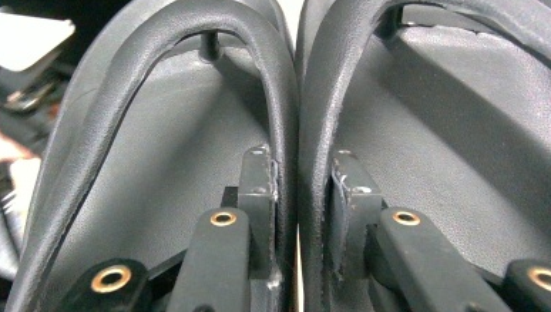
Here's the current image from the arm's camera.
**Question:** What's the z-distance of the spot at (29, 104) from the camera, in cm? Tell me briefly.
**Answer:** Maybe 25.0 centimeters.

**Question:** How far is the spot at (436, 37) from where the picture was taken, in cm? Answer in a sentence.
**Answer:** That's 18.1 centimeters.

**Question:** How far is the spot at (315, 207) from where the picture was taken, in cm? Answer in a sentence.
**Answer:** Its depth is about 9.5 centimeters.

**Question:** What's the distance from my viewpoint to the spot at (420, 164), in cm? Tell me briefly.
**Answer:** Depth: 15.2 centimeters.

